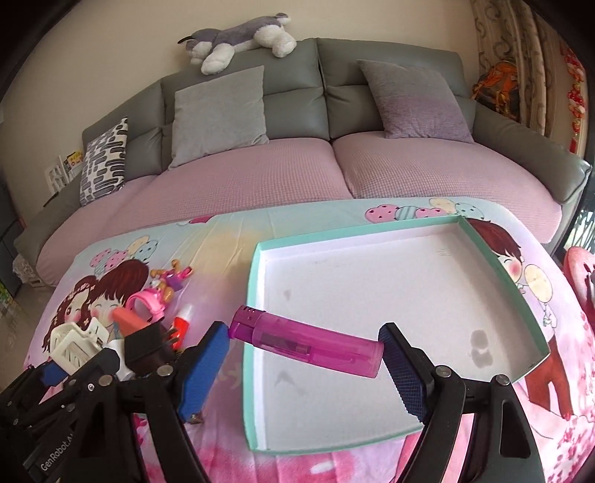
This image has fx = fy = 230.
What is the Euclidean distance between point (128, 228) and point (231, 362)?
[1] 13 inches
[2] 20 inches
2
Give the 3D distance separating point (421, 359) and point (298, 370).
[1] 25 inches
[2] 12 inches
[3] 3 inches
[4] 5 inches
4
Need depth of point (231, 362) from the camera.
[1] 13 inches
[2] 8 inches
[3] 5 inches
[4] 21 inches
2
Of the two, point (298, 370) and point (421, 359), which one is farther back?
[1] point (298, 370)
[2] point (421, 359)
1
